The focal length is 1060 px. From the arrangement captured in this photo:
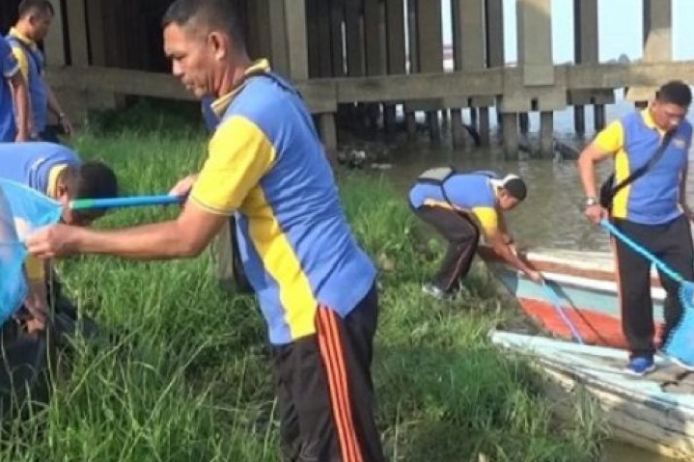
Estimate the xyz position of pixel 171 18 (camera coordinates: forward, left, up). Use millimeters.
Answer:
(2639, 442, 535)

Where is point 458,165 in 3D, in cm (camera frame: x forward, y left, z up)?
(2083, -218, 128)

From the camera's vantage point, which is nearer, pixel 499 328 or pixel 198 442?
pixel 198 442

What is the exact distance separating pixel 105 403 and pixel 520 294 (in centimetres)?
538

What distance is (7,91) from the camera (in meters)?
5.63

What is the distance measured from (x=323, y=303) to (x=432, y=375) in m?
2.28

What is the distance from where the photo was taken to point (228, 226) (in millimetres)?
2988

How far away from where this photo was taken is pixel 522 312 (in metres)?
7.96

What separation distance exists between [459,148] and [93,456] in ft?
70.3

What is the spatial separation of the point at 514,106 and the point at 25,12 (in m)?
13.2

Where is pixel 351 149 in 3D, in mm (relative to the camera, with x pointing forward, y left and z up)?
(22054, -95, 1710)

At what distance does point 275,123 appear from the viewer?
2580mm

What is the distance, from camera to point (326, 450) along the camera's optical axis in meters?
2.74

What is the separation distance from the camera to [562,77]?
18.2m

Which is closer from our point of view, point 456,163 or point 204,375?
point 204,375

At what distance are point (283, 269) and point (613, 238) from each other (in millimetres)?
4133

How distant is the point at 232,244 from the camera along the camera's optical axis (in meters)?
3.03

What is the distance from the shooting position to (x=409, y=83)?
18.3 metres

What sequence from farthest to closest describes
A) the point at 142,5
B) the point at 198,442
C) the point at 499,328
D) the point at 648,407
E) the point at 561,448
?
the point at 142,5 > the point at 499,328 > the point at 648,407 > the point at 561,448 > the point at 198,442

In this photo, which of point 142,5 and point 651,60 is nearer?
point 651,60

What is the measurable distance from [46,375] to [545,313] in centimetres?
533

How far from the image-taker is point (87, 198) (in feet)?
11.2

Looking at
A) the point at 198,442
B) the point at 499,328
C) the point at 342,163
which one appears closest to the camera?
the point at 198,442
